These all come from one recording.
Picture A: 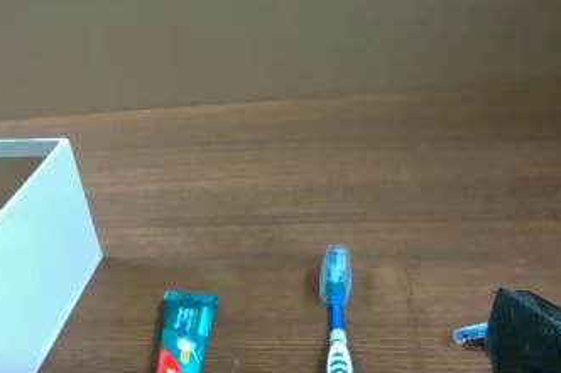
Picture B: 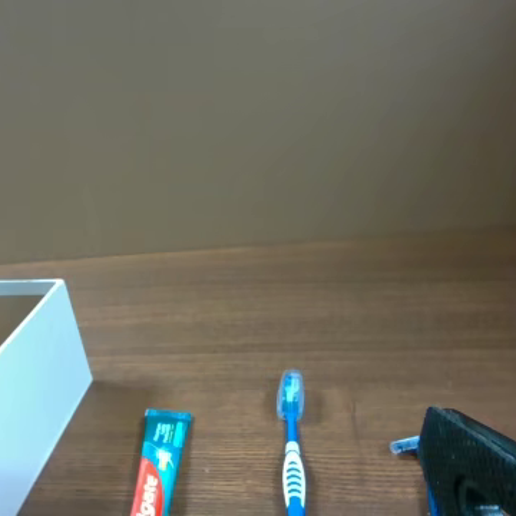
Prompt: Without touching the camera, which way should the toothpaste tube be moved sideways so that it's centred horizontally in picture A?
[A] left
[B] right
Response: B

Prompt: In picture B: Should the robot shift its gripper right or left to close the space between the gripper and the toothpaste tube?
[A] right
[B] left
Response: B

